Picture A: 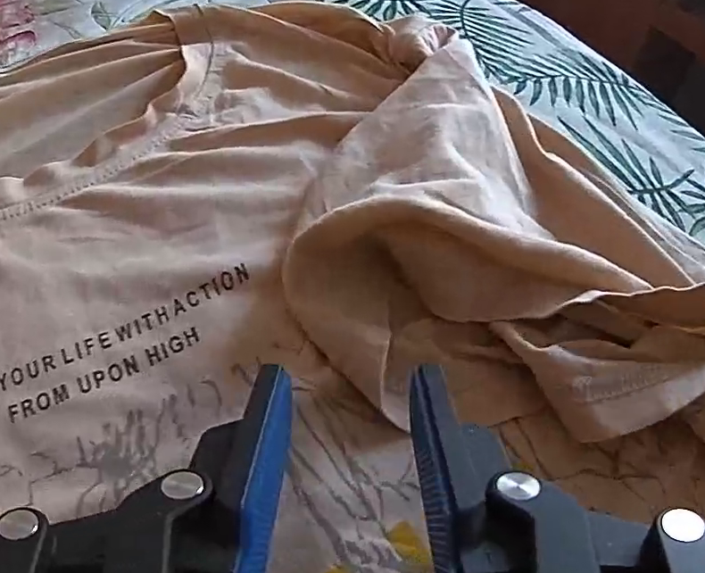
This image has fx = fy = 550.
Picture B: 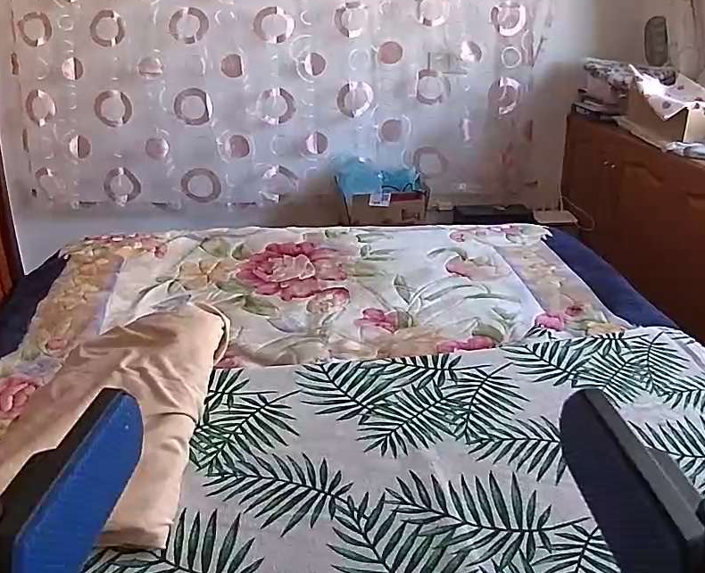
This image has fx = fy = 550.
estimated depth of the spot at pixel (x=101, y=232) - 208.9 cm.
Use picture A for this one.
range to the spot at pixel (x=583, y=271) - 14.9 cm.
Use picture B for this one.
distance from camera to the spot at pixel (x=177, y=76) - 188.3 cm.
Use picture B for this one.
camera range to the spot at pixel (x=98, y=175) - 199.2 cm.
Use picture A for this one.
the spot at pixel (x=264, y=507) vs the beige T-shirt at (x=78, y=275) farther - The beige T-shirt at (x=78, y=275).
